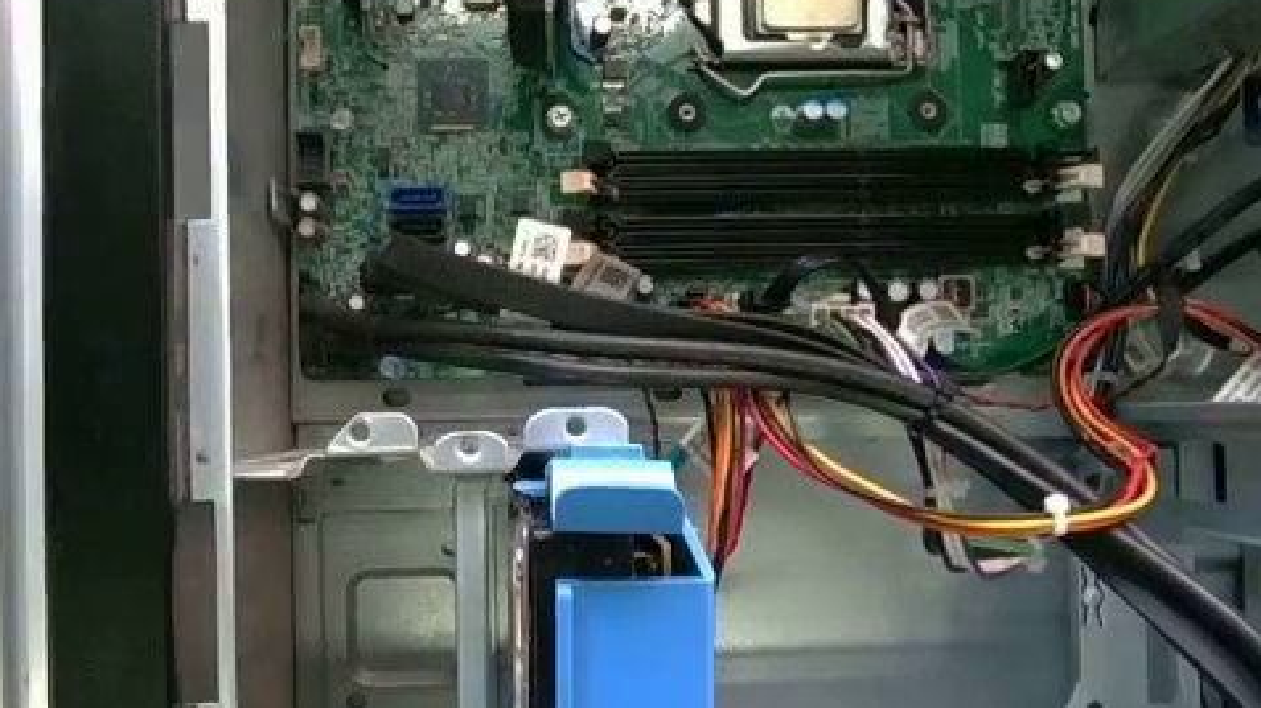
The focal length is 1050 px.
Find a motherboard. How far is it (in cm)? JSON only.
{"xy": [670, 25], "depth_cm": 31.8}
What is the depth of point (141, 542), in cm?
15.7
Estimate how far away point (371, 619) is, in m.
0.325
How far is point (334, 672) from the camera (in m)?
0.324
